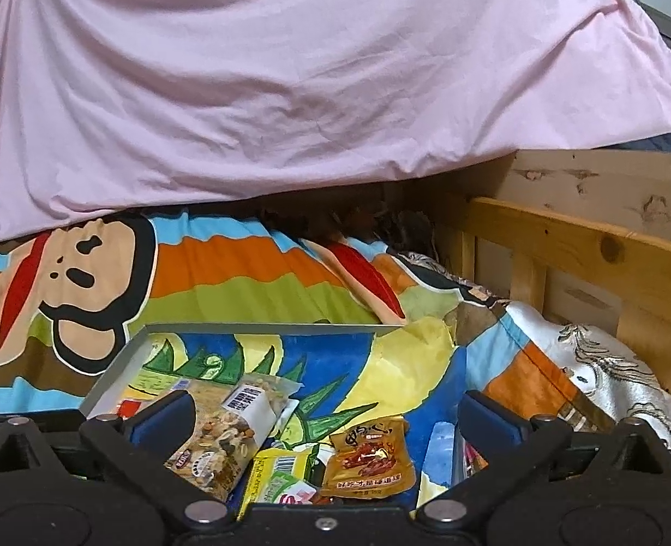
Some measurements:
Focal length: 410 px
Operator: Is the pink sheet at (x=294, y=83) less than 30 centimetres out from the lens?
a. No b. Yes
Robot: a.
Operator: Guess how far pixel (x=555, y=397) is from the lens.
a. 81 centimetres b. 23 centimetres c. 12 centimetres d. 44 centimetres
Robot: b.
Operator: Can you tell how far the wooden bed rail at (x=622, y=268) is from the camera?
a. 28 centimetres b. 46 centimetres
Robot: a.
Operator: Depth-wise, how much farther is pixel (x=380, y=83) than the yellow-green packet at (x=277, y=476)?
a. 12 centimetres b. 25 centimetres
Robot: b.
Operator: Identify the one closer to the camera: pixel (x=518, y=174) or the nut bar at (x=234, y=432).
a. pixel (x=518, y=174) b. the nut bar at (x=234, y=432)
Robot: b.
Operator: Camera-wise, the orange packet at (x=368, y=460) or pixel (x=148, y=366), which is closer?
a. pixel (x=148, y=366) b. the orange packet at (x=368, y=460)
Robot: b.
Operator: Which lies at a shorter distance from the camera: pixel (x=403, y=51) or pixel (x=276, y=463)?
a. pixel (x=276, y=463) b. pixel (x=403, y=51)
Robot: a.
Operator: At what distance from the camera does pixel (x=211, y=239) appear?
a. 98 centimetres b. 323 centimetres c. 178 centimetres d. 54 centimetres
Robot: d.
